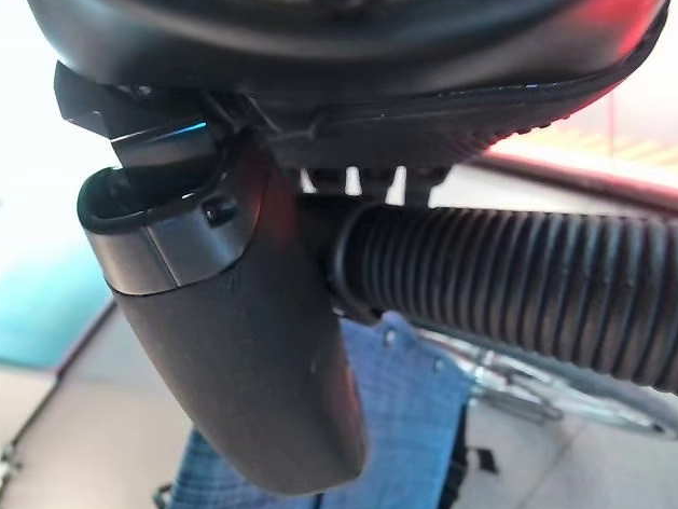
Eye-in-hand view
How far away from the viewer does the point at (568, 161) sit (cm)? Tell me briefly.
It's 82.6 centimetres away.
Quick one: depth of the point at (243, 169) (cm)? Tell me briefly.
It's roughly 5.8 centimetres from the lens.
I'd like the distance from the camera to the point at (594, 192). In cm, please. Tell me briefly.
It's about 77.9 centimetres away.
Report the depth value at the point at (443, 316). In cm, please. Tell me briefly.
Roughly 6.6 centimetres.
What's the distance to the point at (416, 264) from the camera position (cm)? Tell me briefly.
It's roughly 6.5 centimetres from the lens.
From the viewpoint of this shot, is the point at (210, 110) under 7 centimetres away? Answer yes or no.
Yes
distance camera the point at (292, 348)
In cm, please. Tell me briefly.
6.9 centimetres, roughly.
